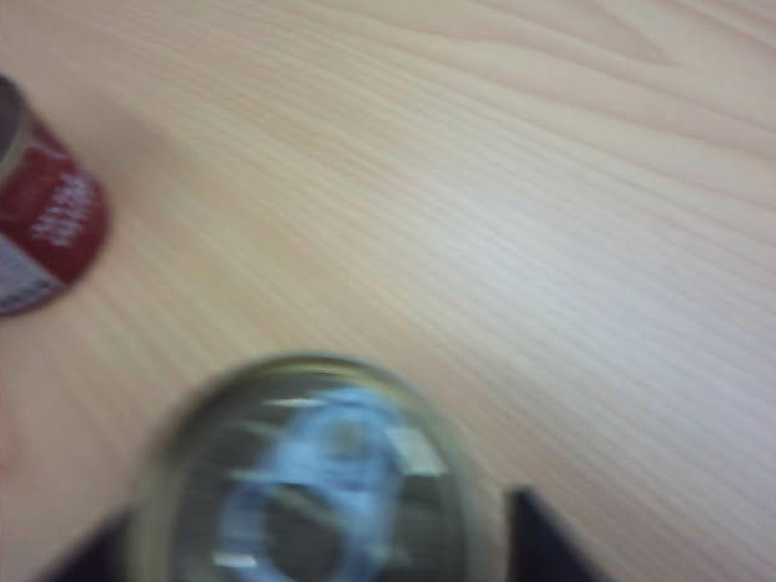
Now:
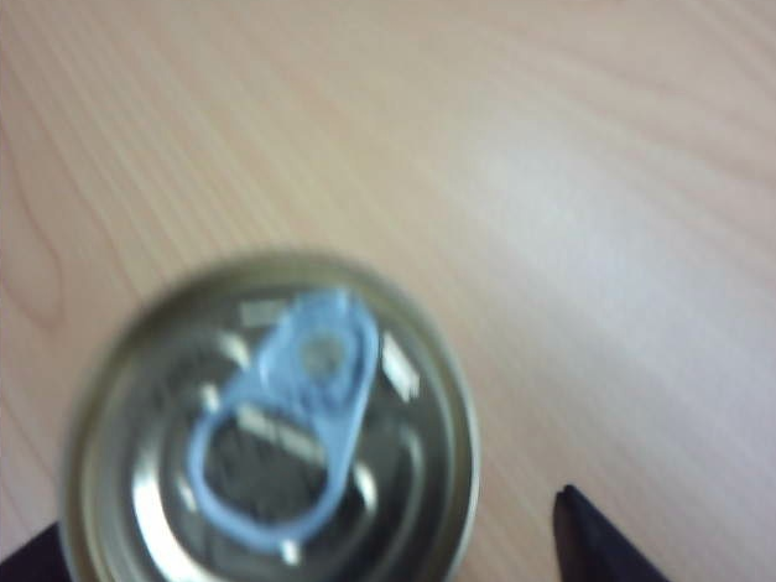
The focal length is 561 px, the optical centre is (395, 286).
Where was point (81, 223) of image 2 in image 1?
out of view
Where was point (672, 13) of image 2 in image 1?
out of view
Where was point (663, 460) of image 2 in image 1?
[330, 197]
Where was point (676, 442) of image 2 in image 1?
[340, 183]
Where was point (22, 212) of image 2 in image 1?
out of view
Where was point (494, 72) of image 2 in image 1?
out of view
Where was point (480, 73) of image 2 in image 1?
out of view
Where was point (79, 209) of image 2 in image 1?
out of view
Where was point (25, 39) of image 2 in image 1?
out of view
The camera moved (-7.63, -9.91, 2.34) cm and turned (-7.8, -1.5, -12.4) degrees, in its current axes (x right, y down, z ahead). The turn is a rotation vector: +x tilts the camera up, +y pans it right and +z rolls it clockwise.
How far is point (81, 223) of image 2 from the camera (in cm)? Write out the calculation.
Same point in image 1: out of view, so can't triangulate
Estimated depth ~ 18.2 cm
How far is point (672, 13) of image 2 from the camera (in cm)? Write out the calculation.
Same point in image 1: out of view, so can't triangulate
Estimated depth ~ 20.2 cm
